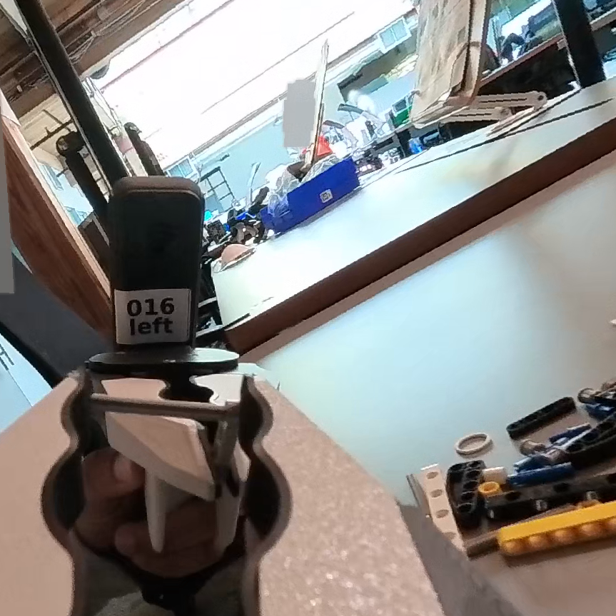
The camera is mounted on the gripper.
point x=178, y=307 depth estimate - 11.4 in
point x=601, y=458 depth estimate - 9.8 in
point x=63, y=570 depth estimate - 2.7 in
